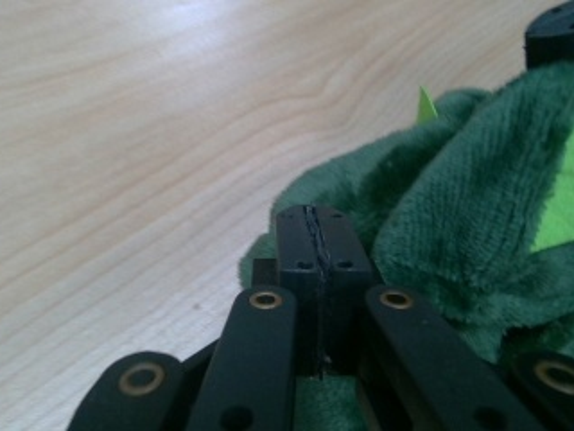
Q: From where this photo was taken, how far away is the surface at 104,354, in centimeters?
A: 14.9
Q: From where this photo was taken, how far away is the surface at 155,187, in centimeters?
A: 18.5
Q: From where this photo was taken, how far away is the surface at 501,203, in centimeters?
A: 11.4
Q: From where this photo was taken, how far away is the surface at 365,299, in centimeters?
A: 7.2
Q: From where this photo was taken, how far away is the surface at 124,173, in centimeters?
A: 18.6
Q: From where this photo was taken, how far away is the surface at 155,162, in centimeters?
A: 19.2
